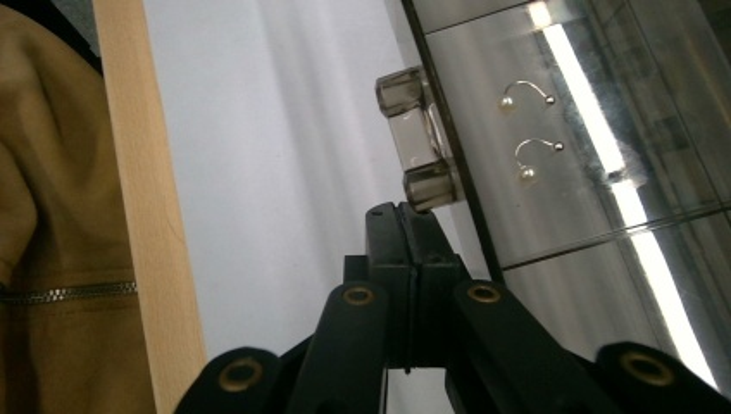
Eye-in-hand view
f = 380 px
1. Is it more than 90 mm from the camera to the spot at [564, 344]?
yep
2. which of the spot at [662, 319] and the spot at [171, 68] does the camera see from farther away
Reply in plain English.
The spot at [171, 68], by depth.
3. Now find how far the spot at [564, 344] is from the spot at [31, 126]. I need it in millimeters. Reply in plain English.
It's about 278 mm.
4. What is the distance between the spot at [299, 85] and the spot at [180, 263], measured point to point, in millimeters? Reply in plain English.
roughly 109 mm
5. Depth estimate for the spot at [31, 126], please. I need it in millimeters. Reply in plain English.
Maybe 191 mm.
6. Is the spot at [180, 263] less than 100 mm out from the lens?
nope
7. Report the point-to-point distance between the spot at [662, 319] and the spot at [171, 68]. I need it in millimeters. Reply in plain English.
Best guess: 256 mm.
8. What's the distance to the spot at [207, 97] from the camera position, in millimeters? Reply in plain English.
Its depth is about 187 mm.
